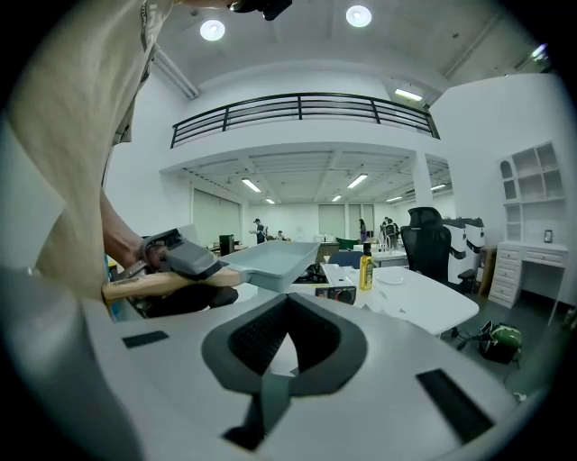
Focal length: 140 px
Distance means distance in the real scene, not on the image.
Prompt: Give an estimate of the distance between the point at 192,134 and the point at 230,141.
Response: 1.26 m

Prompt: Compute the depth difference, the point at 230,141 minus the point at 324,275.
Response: 1.53 m

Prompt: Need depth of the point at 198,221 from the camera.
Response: 3.64 m

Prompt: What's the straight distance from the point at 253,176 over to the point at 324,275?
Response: 3.79 m

